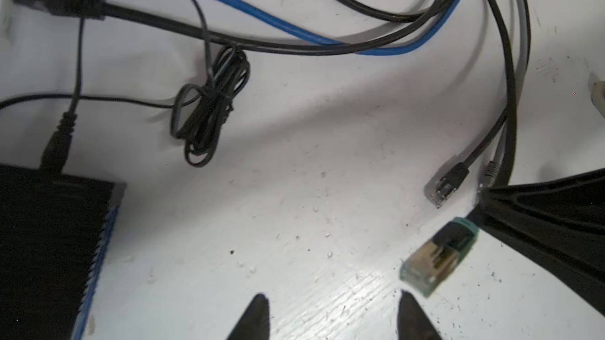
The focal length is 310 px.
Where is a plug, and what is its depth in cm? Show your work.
Pixel: (450, 181)
Edges: (431, 201), (466, 166)
Apparent span = √((466 − 431)² + (201 − 166)²) = 49 px
Real span ≈ 4.1 cm
Distance from the camera = focal length × real span / apparent span = 310 × 4.1 / 49 = 25.9 cm
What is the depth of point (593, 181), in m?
0.146
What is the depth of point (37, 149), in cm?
14.8
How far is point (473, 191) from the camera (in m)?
0.266
